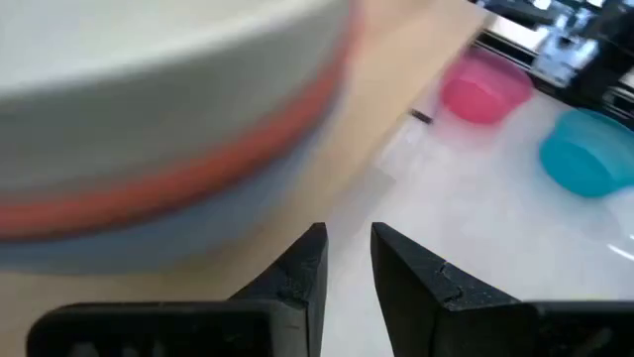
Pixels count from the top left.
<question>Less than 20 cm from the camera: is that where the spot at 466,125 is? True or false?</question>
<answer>False.</answer>
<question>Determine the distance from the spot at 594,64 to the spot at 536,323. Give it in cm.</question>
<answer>59.3 cm.</answer>
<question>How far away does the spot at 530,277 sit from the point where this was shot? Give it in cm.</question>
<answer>32.9 cm.</answer>
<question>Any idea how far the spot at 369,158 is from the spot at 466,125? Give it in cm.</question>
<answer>33.3 cm.</answer>
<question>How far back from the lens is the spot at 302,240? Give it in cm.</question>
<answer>9.0 cm.</answer>
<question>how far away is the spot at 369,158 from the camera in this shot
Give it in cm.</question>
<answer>18.7 cm.</answer>
